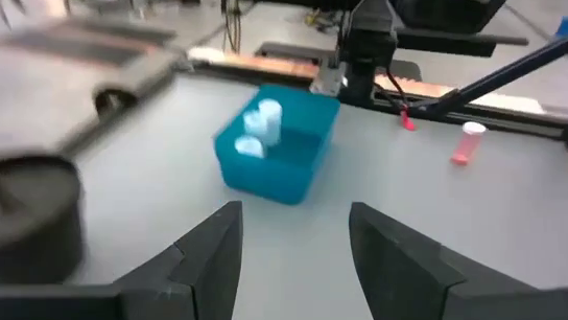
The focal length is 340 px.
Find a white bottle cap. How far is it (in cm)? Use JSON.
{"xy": [247, 144], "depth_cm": 40.5}
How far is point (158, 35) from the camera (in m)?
3.296
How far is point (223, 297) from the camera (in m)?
0.081
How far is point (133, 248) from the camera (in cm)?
35.4
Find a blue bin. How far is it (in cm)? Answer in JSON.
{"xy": [276, 176], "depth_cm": 39.0}
